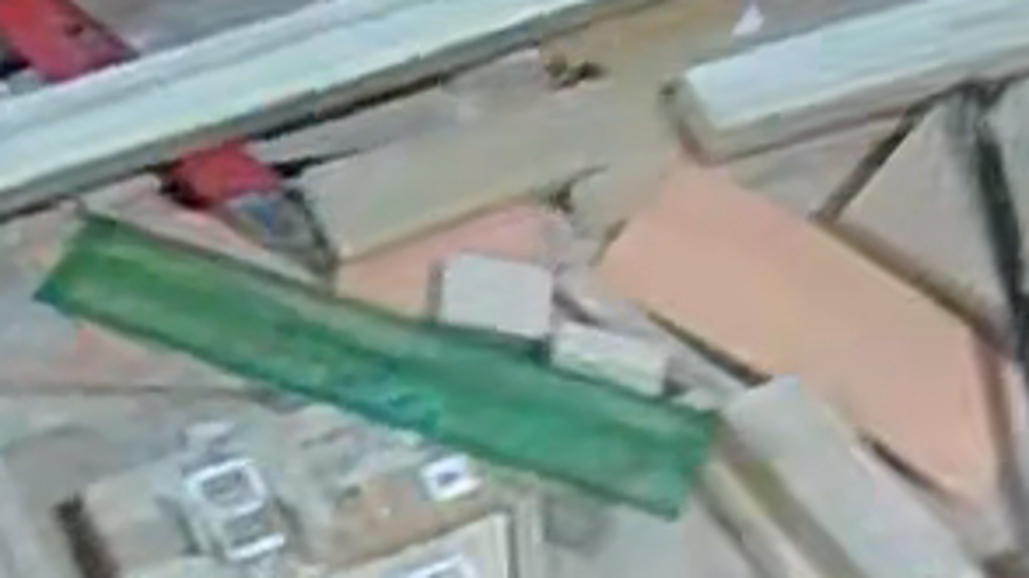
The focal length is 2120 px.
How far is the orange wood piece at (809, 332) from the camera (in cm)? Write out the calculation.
Endpoints: (622, 219), (998, 446)
True size: about 16.6 cm
Size in the image = sqrt((998 - 622)^2 + (446 - 219)^2) = 439 px
Distance = focal length * true size / size in the image = 2120 * 16.6 / 439 = 80.2 cm
